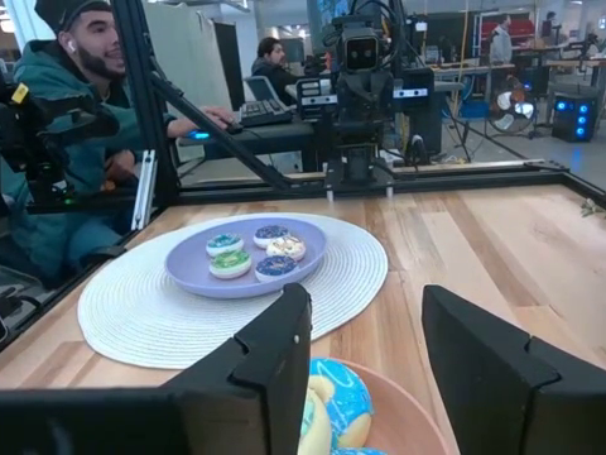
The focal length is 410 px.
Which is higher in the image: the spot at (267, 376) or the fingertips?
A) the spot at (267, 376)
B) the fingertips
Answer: B
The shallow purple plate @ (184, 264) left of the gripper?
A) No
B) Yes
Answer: B
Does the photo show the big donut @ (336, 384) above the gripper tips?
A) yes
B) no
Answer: B
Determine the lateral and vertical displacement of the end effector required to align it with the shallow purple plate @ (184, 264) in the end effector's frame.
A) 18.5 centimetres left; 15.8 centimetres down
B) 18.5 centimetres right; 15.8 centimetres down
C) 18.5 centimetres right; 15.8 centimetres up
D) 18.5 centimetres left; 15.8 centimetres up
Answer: A
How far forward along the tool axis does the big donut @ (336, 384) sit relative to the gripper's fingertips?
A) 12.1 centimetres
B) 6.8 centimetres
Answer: A
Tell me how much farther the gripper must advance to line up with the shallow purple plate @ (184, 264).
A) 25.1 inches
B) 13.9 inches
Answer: B
